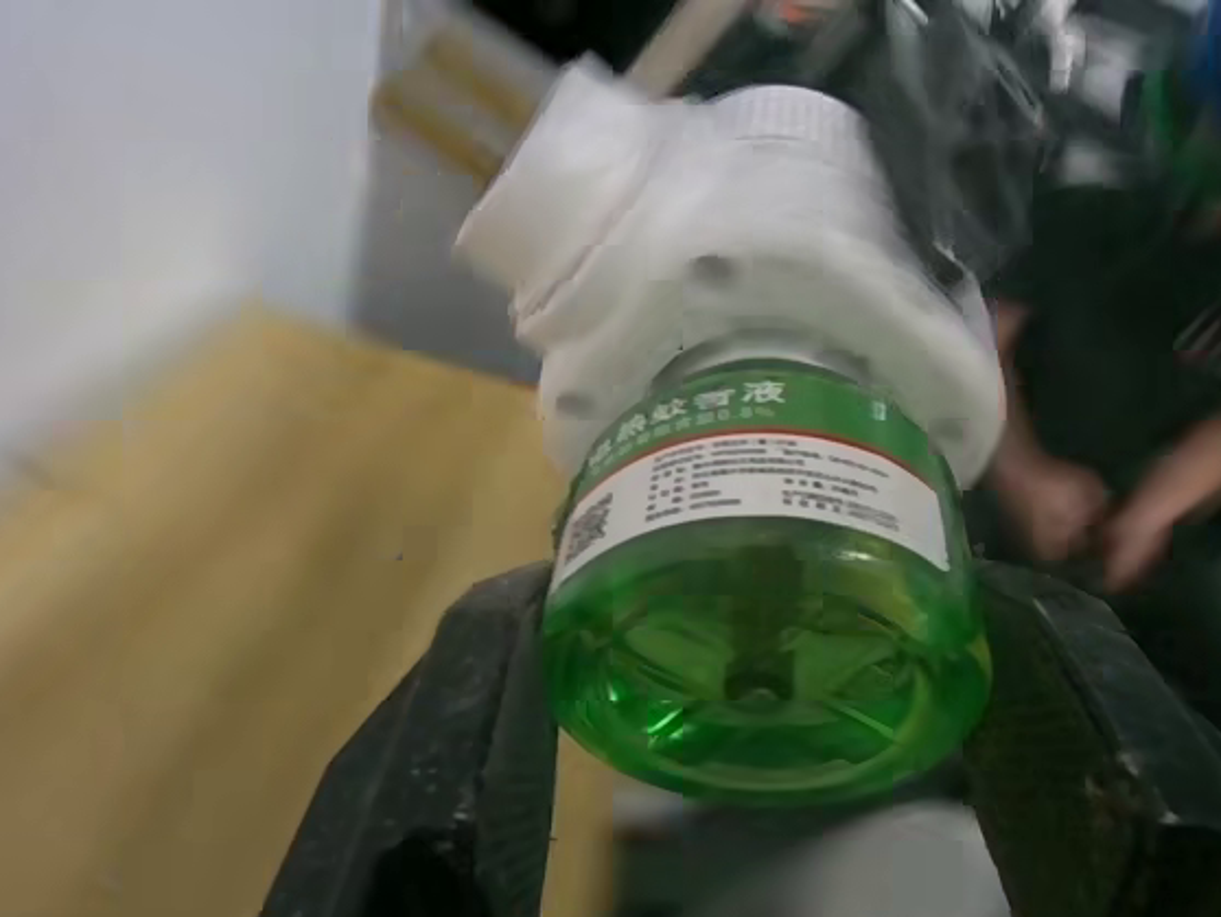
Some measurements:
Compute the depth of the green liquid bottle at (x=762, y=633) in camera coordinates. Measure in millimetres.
~74 mm.

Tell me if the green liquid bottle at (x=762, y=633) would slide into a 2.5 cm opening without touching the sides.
No.

